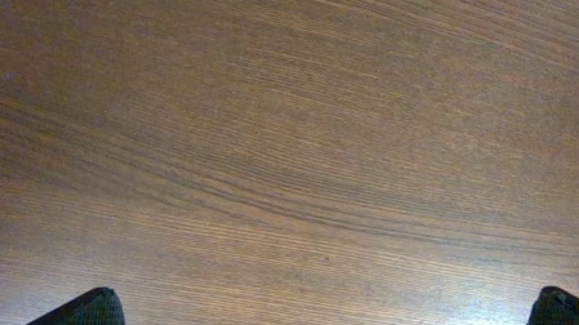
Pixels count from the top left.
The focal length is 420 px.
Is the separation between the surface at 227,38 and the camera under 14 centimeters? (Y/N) N.
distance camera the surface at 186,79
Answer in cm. 30.3 centimeters.
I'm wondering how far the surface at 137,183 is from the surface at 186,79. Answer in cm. 8.1 centimeters.
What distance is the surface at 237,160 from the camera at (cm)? 31.1 centimeters.
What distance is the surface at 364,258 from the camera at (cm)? 32.3 centimeters.
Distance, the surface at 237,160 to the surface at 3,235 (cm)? 16.6 centimeters.
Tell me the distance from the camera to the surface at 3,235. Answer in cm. 30.5 centimeters.
